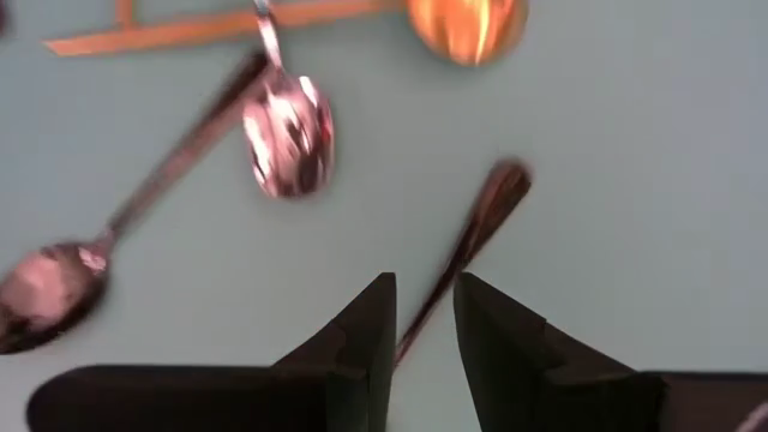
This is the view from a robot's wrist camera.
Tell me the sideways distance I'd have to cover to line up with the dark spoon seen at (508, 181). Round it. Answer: 4 centimeters right
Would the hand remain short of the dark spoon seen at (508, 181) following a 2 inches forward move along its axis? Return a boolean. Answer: true
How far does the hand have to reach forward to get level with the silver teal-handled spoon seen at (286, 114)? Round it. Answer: about 6 centimeters
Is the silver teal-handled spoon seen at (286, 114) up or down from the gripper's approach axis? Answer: up
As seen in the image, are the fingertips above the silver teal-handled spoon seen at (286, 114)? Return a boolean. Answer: false
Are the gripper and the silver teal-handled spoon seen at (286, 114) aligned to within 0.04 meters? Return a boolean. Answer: false
